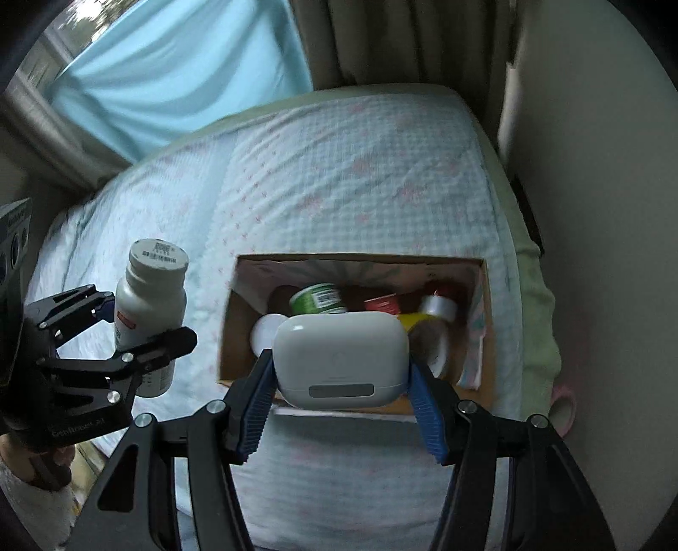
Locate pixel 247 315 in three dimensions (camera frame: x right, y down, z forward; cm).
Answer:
(-12.0, 3.9, 32.8)

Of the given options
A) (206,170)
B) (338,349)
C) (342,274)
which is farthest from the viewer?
(206,170)

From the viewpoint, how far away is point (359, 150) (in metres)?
0.439

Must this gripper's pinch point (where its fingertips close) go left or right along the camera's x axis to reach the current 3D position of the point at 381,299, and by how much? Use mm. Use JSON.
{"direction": "right", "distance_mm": 51}

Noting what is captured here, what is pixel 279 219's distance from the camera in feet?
1.402

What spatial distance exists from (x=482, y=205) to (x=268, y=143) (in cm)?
45.3

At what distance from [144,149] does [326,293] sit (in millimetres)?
1252

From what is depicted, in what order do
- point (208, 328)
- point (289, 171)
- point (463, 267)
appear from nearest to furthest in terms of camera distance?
point (463, 267) → point (208, 328) → point (289, 171)

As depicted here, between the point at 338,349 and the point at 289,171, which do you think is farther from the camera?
the point at 289,171

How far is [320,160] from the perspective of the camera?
1.478 ft

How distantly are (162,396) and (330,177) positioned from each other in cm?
51.0

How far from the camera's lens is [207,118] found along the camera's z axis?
0.768m

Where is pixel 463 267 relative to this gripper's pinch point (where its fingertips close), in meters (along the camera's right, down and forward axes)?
(0.136, -0.058, 0.132)

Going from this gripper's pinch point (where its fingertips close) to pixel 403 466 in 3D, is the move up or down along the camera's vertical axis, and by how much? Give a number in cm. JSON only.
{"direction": "down", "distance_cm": 19.4}

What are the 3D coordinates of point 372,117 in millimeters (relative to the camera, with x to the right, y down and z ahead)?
(72, -355, 462)

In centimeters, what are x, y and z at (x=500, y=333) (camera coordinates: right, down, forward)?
(21.4, 6.2, 29.2)

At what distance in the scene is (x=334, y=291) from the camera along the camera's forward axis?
312 millimetres

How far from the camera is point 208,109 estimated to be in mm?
731

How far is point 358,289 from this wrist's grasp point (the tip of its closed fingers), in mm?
219

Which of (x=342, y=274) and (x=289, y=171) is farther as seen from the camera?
(x=289, y=171)

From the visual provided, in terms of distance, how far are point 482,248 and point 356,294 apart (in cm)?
19.6

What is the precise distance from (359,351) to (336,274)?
0.237m

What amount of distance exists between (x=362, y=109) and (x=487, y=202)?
338mm

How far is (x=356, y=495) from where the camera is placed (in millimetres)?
265

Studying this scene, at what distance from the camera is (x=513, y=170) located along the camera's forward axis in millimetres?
536

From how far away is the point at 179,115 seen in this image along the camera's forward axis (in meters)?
0.728

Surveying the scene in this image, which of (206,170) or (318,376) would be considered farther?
(206,170)
